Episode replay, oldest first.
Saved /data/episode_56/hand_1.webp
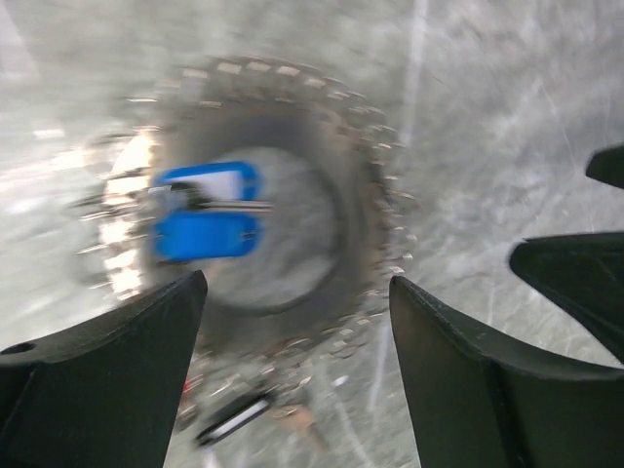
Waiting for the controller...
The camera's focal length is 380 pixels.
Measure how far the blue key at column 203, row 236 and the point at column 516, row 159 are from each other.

188 mm

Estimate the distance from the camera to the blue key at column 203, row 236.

179 mm

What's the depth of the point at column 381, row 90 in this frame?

198 mm

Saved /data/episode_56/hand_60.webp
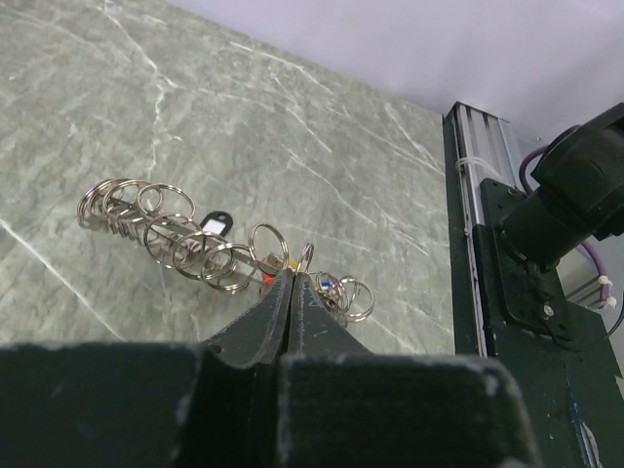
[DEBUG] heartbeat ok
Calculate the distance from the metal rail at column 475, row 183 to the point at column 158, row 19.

449 mm

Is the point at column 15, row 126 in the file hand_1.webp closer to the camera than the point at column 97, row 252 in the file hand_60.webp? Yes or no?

yes

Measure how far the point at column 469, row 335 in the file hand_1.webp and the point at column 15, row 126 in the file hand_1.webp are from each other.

189 mm

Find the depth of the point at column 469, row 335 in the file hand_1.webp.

86 mm

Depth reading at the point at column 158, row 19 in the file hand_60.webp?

484 mm

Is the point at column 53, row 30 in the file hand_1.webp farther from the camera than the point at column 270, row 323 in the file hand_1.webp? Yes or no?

no

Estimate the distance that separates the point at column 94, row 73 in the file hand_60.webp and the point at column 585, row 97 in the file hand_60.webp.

646 mm

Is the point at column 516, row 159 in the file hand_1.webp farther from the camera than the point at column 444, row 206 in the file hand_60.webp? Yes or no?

no

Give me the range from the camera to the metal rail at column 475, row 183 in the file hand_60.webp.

458 mm

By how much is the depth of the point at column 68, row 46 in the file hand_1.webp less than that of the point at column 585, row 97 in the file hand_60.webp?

396 mm

